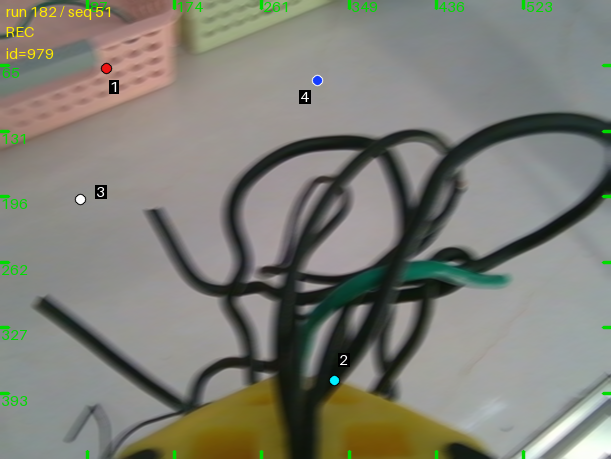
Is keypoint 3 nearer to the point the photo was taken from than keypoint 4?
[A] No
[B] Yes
B
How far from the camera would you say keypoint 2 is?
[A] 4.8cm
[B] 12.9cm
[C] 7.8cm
C
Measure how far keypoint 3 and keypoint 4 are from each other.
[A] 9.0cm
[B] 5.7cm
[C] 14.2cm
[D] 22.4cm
D
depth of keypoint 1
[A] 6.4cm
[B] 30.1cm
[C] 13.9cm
B
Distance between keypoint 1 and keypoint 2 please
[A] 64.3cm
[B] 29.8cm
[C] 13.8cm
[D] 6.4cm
B
